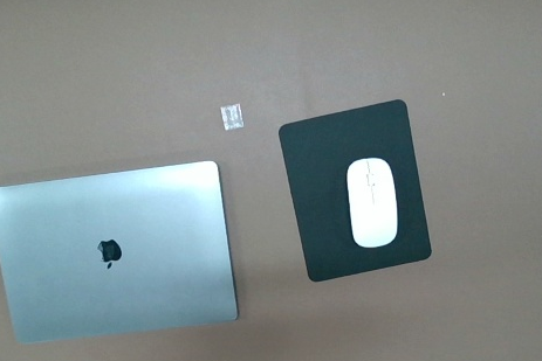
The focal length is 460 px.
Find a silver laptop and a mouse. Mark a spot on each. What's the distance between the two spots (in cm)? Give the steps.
Silver laptop: pixel (112, 252), depth: about 58.7 cm
Mouse: pixel (372, 202), depth: about 56.7 cm
Difference in the image plane: about 33.7 cm
Depth difference = 58.7 - 56.7 = 2.0 cm
Distance = sqrt(difference in the image plane^2 + depth difference^2) = sqrt(33.7^2 + 2.0^2) = 33.8 cm
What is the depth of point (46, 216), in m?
0.583
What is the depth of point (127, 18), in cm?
56.0
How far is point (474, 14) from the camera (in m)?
0.550
